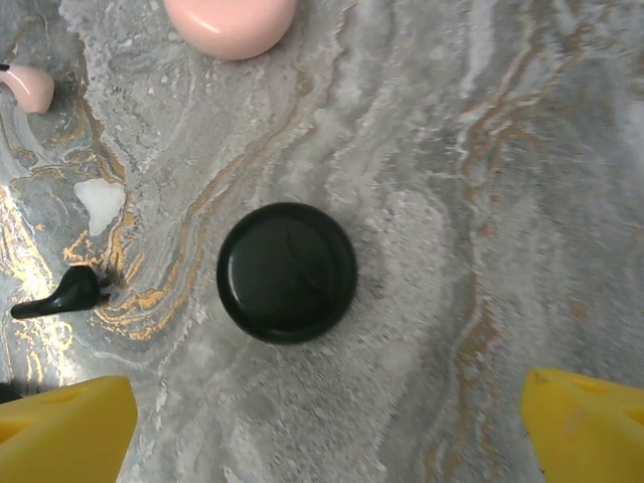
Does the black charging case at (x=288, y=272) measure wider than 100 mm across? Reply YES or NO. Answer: NO
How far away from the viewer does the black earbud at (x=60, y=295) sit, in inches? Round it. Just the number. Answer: 5
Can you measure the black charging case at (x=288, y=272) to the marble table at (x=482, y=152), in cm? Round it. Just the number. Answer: 9
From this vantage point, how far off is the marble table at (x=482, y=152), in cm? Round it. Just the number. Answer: 16
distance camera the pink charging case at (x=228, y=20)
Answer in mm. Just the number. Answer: 138
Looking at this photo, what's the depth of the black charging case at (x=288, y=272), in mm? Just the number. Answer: 132
